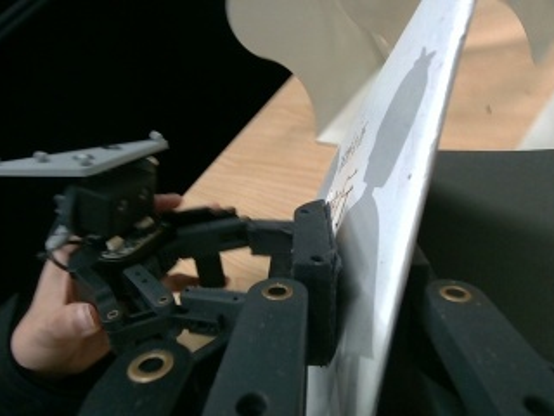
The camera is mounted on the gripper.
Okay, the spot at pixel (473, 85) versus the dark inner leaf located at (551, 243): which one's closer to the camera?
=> The dark inner leaf located at (551, 243).
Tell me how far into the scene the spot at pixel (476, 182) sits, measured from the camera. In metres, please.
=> 0.227 m.
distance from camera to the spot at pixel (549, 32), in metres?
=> 0.232 m.
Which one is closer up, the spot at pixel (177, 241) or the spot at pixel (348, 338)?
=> The spot at pixel (348, 338).
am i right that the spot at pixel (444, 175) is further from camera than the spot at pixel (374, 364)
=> Yes.
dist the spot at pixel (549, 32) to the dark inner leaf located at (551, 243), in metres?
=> 0.153 m.
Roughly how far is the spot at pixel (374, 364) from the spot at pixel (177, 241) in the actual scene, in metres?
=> 0.189 m.
